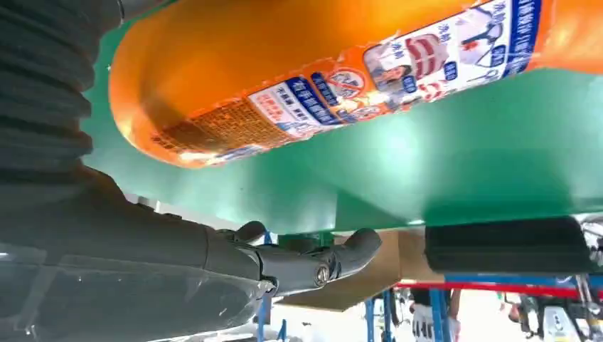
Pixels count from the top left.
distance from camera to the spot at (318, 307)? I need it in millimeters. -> 567
